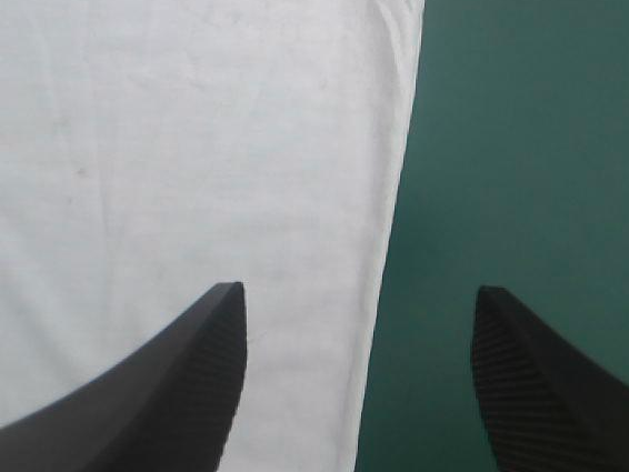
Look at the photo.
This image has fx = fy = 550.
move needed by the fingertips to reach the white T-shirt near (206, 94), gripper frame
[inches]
Go 2.9 inches to the left, 0.7 inches up and 6.5 inches forward.
